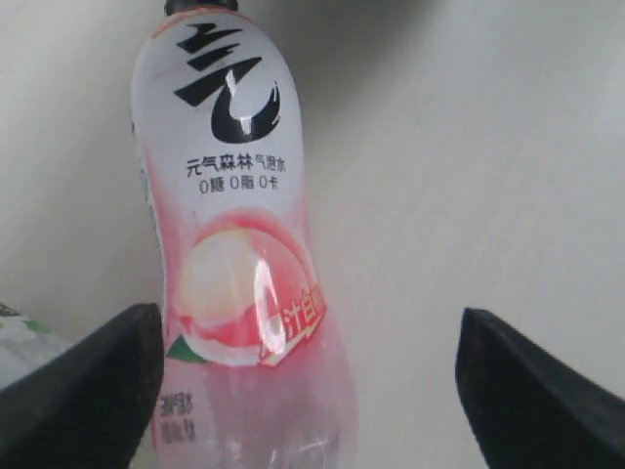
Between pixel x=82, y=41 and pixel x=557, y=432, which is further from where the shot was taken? pixel x=82, y=41
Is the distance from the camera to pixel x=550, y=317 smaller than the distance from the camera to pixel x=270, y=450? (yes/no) no
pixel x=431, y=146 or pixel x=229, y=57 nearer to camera pixel x=229, y=57
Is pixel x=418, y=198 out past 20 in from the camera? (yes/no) no
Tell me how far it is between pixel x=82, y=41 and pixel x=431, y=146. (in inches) 7.5
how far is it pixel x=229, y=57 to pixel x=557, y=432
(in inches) 5.8
